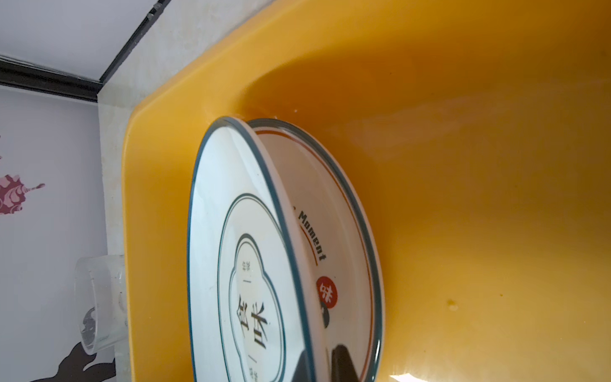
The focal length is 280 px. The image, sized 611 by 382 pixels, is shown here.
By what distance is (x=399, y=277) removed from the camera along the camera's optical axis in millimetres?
149

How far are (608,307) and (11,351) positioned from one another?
75.1 centimetres

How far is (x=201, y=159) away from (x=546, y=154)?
179 millimetres

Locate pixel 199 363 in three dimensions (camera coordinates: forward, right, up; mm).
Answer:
(210, -78, -119)

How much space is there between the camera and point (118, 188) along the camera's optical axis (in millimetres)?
491

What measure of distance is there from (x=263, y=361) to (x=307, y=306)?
0.292 ft

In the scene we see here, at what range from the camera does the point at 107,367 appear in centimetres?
57.9

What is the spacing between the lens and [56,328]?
537 millimetres

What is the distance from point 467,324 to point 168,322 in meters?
0.242

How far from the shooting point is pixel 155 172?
0.253 metres

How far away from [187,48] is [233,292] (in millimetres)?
263

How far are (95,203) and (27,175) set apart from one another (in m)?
0.106

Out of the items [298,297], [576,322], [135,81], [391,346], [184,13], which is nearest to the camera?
[298,297]

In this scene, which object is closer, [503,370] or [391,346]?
[503,370]

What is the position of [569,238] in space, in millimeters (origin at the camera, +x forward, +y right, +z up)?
(101, 102, -17)

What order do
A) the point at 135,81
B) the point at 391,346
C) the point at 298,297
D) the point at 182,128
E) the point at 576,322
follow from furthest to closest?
1. the point at 135,81
2. the point at 182,128
3. the point at 391,346
4. the point at 576,322
5. the point at 298,297

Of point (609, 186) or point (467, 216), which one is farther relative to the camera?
point (467, 216)

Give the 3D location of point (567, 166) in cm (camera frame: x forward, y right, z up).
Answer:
(10.1, 10.1, 0.9)

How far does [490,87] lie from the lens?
11.9 centimetres

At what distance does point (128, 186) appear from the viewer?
0.244m

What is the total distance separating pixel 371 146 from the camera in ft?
0.527

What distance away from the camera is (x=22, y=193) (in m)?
0.529
